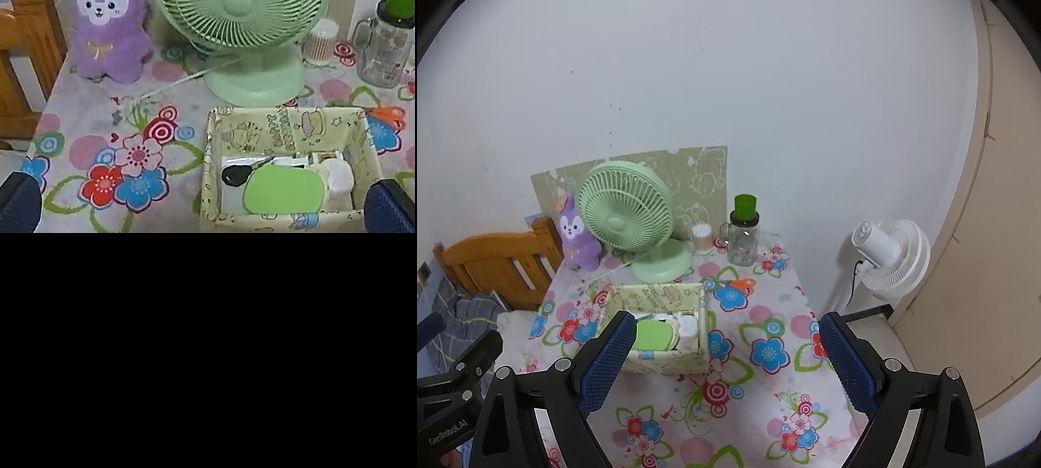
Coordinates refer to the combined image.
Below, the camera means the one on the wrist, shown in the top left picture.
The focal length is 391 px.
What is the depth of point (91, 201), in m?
0.484
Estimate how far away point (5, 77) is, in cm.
77.2
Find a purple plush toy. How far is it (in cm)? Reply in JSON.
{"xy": [110, 15], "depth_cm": 60.8}
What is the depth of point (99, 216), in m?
0.466
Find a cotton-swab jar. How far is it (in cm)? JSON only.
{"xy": [323, 42], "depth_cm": 64.9}
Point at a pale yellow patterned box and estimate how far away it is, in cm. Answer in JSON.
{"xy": [282, 231], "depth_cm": 36.4}
